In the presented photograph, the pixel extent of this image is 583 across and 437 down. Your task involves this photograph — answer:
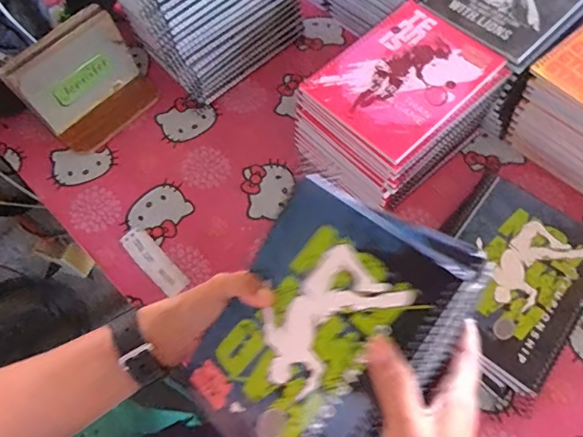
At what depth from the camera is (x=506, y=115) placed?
23.07 inches

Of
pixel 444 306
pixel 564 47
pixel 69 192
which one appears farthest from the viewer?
pixel 69 192

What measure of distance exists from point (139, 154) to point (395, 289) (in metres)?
0.46

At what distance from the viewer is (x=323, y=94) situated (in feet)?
1.71

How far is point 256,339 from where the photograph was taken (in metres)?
0.36

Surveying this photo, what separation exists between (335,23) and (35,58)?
0.42 metres

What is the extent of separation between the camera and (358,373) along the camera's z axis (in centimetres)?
30.4

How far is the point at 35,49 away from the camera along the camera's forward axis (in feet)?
1.87

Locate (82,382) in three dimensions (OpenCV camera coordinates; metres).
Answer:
(-0.167, 0.131, 0.382)

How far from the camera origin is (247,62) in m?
0.67

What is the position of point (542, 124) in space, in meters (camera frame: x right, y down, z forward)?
(0.311, -0.116, 0.560)

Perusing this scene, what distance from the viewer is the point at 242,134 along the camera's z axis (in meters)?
0.64

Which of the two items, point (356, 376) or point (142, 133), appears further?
point (142, 133)

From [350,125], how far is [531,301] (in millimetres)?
271

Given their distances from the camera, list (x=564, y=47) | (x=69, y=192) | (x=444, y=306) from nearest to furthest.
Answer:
(x=444, y=306) < (x=564, y=47) < (x=69, y=192)

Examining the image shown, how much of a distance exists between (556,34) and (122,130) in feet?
1.90

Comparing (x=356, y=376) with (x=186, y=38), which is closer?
(x=356, y=376)

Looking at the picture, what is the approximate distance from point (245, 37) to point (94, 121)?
0.812ft

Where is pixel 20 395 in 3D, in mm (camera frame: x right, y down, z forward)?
(-208, 136, 368)

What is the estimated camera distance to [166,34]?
0.53 meters

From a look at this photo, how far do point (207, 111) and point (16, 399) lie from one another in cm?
42.7

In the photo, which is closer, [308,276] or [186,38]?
[308,276]

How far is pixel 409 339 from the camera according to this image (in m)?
0.29
